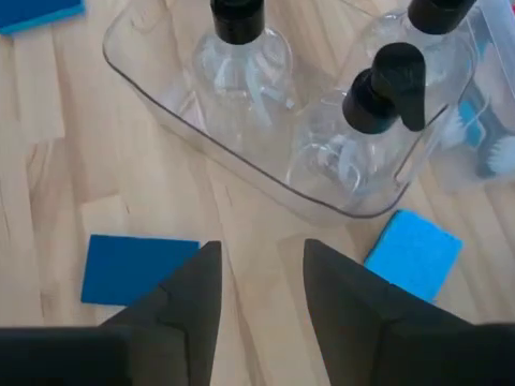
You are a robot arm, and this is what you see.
Which horizontal and vertical shift centers the end effector on the light-blue sponge at (412, 257) (mm)? Reply in plain English. About 151 mm right and 106 mm down.
How far ahead of your fingertips is the light-blue sponge at (412, 257), counting only the way the gripper faces (mm)? Reply in plain English. Something like 176 mm.
